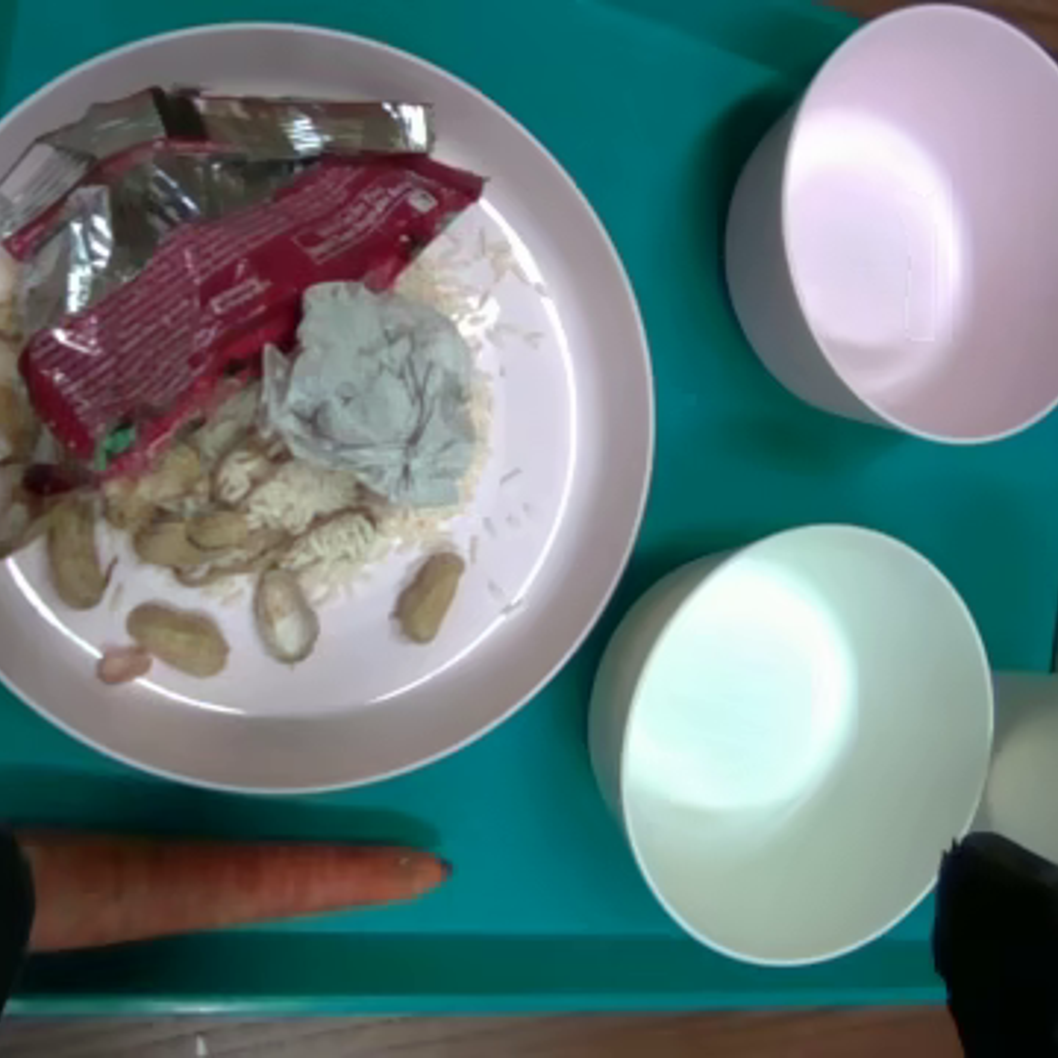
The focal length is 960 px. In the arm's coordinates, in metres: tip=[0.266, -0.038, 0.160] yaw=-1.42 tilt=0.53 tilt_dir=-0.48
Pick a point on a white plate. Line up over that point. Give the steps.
White plate: pixel (327, 724)
Going straight down, the gripper lands at: (274, 640)
Offset right in the picture ~ 0.014 m
Offset up in the picture ~ -0.022 m
Picture right, in the arm's axes = (cos(yaw), sin(yaw)) = (cos(-1.42), sin(-1.42)) = (0.150, -0.989)
Picture up, in the arm's axes = (-sin(yaw), cos(yaw)) = (0.989, 0.150)
Move = offset right * picture right + offset up * picture up = 0.014 * (0.150, -0.989) + (-0.022) * (0.989, 0.150) = (-0.020, -0.017) m
Target = tip + move = (0.266, -0.038) + (-0.020, -0.017) = (0.246, -0.055) m
Distance to move = sqrt((-0.020)**2 + (-0.017)**2) = 0.026 m
Lined up before the move (within 0.02 m)? 0.026 >= 0.02, so no
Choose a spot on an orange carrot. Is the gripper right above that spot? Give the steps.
Orange carrot: pixel (124, 886)
Going straight down, the gripper lands at: (274, 640)
Offset right in the picture ~ -0.036 m
Offset up in the picture ~ -0.055 m
Picture right, in the arm's axes = (cos(yaw), sin(yaw)) = (cos(-1.42), sin(-1.42)) = (0.150, -0.989)
Picture up, in the arm's axes = (-sin(yaw), cos(yaw)) = (0.989, 0.150)
Move = offset right * picture right + offset up * picture up = -0.036 * (0.150, -0.989) + (-0.055) * (0.989, 0.150) = (-0.060, 0.027) m
Target = tip + move = (0.266, -0.038) + (-0.060, 0.027) = (0.206, -0.011) m
Distance to move = sqrt((-0.060)**2 + 0.027**2) = 0.066 m
Lined up (within 0.02 m)? 0.066 >= 0.02, so no
